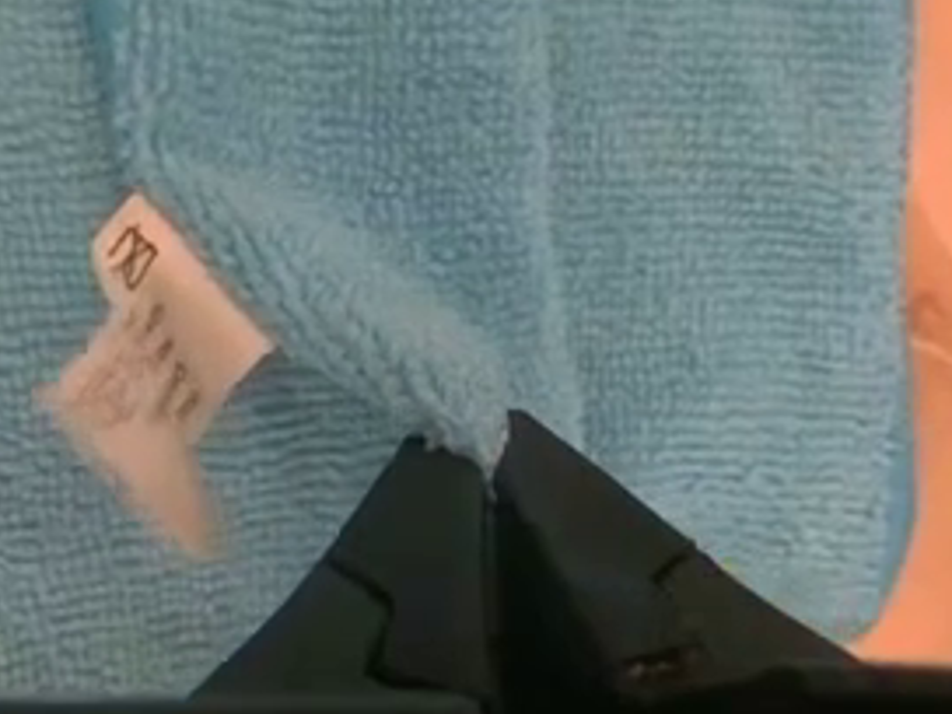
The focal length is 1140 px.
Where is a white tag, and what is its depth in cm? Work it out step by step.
Pixel: (141, 393)
Edges: (88, 459), (239, 308)
Size in the image = √((239 − 88)² + (459 − 308)²) = 214 px
True size ≈ 2.4 cm
Depth = focal length × true size / size in the image = 1140 × 2.4 / 214 = 12.8 cm
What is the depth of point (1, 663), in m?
0.126
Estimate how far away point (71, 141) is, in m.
0.123
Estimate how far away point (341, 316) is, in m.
0.125
